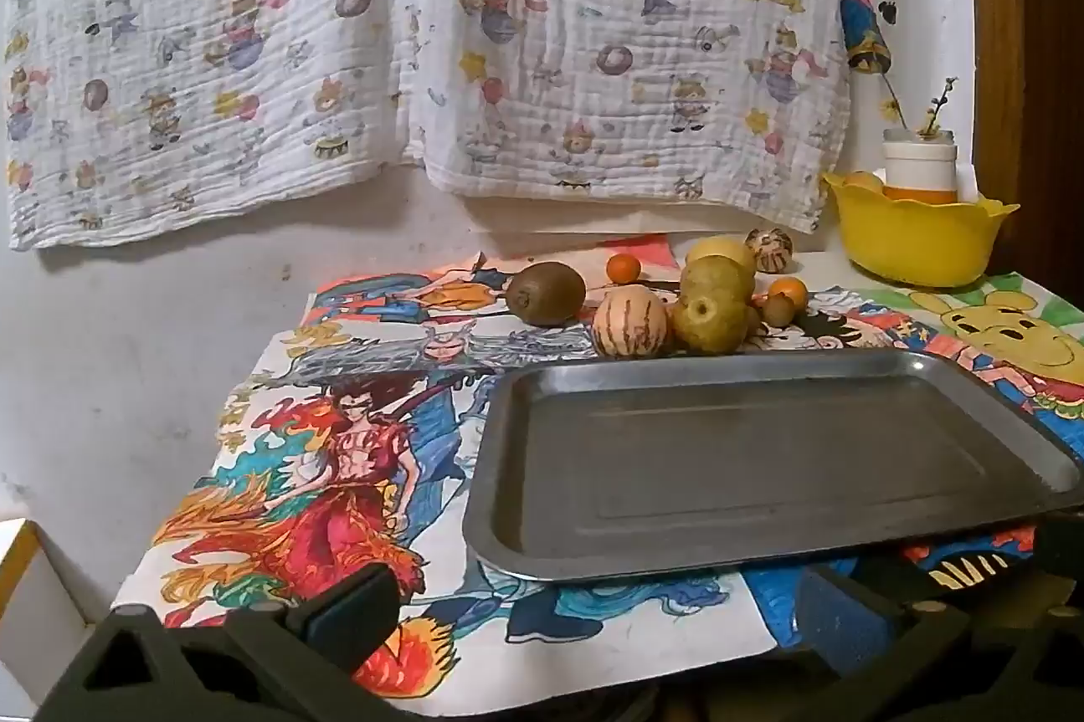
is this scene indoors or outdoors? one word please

indoors

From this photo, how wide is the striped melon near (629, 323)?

50mm.

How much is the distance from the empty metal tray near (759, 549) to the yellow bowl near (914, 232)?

455mm.

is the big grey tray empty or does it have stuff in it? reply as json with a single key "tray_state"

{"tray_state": "empty"}

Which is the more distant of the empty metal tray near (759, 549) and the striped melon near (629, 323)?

The striped melon.

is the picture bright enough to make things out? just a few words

yes, reasonably well lit

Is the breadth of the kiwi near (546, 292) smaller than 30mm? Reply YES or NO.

NO.

